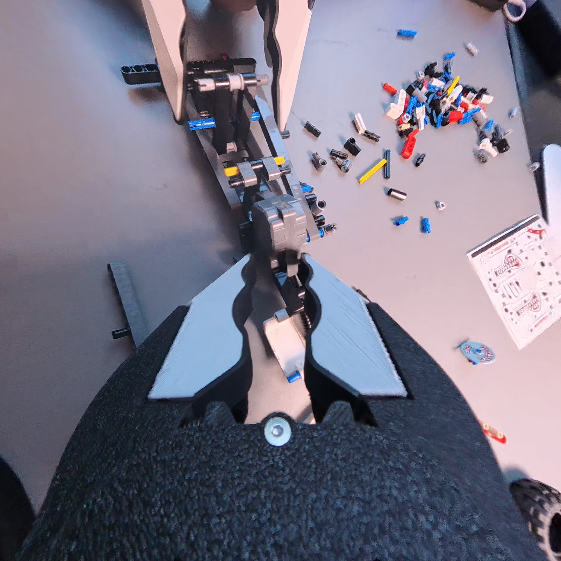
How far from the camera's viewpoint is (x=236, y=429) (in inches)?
2.04

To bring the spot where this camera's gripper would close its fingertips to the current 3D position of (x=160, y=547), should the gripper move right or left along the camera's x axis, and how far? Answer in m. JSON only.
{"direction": "left", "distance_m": 0.019}

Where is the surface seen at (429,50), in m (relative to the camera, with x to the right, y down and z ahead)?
(0.178, -0.275, 0.282)

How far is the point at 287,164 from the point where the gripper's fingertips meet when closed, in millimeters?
62

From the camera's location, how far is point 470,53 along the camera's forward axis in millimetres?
304

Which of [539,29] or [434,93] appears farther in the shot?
[539,29]

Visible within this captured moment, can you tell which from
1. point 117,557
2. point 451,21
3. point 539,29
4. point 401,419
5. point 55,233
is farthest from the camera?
point 539,29

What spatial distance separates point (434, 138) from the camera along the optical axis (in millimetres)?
256

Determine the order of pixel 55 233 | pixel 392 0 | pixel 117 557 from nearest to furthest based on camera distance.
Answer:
pixel 117 557
pixel 55 233
pixel 392 0

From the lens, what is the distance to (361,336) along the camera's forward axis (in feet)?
0.264

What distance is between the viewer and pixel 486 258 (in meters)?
0.241

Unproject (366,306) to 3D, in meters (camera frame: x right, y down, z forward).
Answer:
(0.035, 0.010, 0.095)

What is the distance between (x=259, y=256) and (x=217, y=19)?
225 millimetres

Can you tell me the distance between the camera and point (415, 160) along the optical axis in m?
0.243

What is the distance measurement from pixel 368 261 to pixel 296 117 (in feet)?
0.476

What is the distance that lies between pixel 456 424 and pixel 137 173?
212mm

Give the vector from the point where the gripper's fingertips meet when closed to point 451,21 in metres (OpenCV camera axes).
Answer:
(0.222, -0.321, 0.152)

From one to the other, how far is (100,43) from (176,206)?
0.454 ft

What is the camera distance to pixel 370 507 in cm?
4.1

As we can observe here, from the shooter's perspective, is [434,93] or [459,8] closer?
[434,93]

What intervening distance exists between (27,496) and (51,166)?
0.190 meters

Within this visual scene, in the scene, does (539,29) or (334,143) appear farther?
(539,29)

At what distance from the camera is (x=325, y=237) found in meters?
0.198

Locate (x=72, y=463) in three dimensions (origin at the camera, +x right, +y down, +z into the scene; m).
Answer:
(-0.044, 0.039, 0.050)

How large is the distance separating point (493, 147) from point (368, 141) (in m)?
0.175

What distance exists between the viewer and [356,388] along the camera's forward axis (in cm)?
6.5

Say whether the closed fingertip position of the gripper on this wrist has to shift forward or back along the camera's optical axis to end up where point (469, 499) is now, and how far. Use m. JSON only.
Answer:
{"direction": "back", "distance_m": 0.110}
